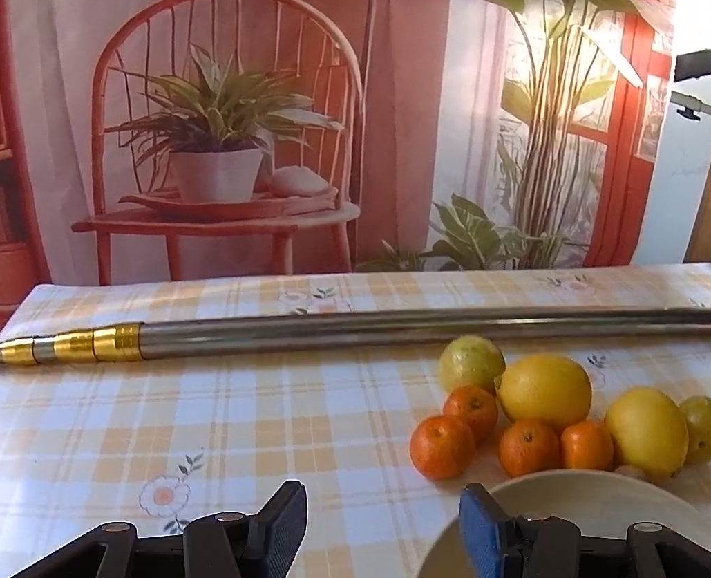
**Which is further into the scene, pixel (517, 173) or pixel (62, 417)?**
Pixel (517, 173)

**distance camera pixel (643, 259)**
~0.848 meters

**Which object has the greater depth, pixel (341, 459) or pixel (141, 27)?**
Pixel (141, 27)

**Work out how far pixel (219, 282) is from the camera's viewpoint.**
~0.513 meters

